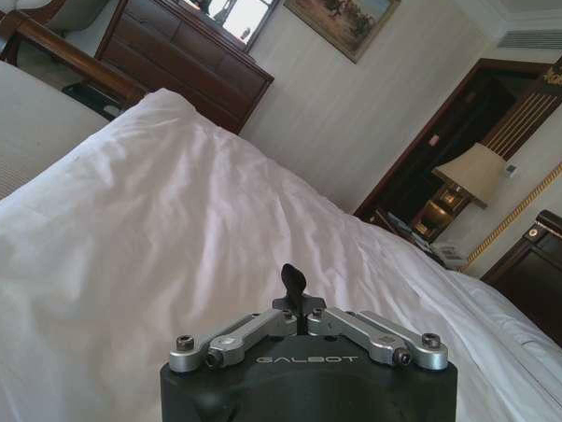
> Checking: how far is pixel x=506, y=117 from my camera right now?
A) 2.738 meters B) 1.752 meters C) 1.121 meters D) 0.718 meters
A)
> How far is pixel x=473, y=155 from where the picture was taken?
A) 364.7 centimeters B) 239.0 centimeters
B)
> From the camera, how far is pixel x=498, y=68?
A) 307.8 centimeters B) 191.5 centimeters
A)
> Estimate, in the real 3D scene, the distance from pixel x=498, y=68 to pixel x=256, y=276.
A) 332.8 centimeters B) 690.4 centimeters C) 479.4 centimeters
A)
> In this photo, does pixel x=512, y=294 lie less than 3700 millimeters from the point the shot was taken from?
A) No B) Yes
B)
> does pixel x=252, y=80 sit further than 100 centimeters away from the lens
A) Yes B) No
A)
